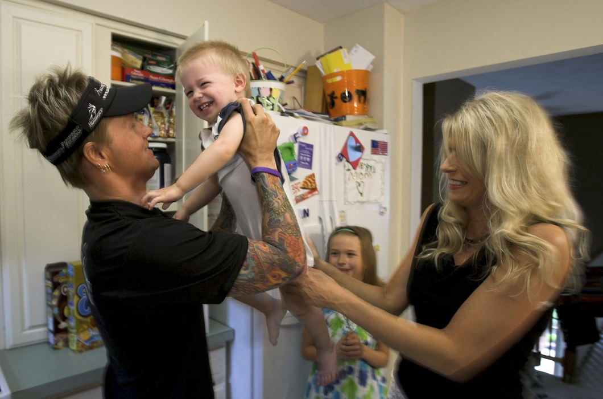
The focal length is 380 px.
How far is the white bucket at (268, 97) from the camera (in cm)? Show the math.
Endpoints: (250, 85), (286, 85)
Actual size ≈ 17.0 cm
Size in the image = 286 - 250 = 36 px
Distance from the camera = focal length · actual size / size in the image = 380 · 17.0 / 36 = 179.4 cm
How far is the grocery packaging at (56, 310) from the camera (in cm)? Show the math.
Endpoints: (55, 262), (57, 349)
Actual size ≈ 34.7 cm
Size in the image = √((57 - 55)² + (349 - 262)²) = 87 px
Distance from the camera = focal length · actual size / size in the image = 380 · 34.7 / 87 = 151.6 cm
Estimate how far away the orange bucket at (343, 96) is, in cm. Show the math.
Endpoints: (344, 70), (344, 116)
Actual size ≈ 28.6 cm
Size in the image = 116 - 70 = 46 px
Distance from the camera = focal length · actual size / size in the image = 380 · 28.6 / 46 = 236.3 cm
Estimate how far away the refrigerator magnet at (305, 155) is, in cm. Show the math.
Endpoints: (306, 142), (304, 168)
Actual size ≈ 12.2 cm
Size in the image = √((306 - 304)² + (168 - 142)²) = 26 px
Distance from the camera = focal length · actual size / size in the image = 380 · 12.2 / 26 = 178.3 cm
